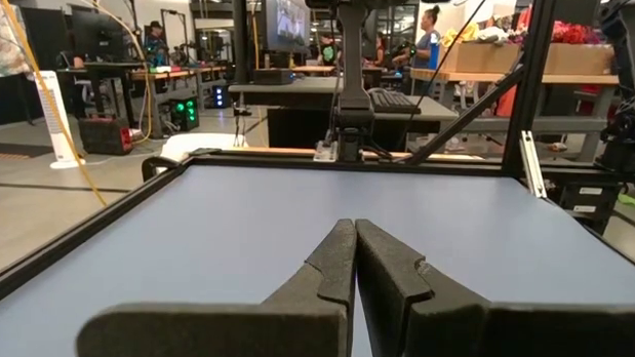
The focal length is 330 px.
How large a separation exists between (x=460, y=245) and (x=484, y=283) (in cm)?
8.8

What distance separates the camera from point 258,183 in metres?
0.679

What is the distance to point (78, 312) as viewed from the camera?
0.321 metres

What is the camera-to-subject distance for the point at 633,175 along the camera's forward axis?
0.746 metres

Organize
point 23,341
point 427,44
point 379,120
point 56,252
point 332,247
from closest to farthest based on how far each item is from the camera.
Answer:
1. point 332,247
2. point 23,341
3. point 56,252
4. point 379,120
5. point 427,44

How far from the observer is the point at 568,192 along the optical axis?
79.5 cm

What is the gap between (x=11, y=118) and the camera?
468.7cm

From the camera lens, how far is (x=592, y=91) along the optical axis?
2502 millimetres

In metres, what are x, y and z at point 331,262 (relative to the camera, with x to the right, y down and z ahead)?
(0.003, 0.019, 0.074)

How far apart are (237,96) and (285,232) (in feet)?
2.962

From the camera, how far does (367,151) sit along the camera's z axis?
82.2 cm

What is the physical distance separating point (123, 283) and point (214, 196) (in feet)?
0.849

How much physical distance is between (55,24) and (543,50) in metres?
5.270

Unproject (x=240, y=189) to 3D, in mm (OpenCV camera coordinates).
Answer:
(-148, 21, 644)

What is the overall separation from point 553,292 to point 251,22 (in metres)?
1.181

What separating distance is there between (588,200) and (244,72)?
44.37 inches

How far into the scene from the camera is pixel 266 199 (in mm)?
596

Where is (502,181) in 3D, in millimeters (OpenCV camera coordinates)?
(413, 6, 730)

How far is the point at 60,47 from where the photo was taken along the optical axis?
4.189 m

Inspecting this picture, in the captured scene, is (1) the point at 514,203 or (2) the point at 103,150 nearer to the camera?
(1) the point at 514,203

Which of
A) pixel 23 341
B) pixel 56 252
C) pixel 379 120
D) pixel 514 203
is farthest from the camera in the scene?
pixel 379 120

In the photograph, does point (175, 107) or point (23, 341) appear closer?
point (23, 341)

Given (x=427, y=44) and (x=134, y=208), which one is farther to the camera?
(x=427, y=44)
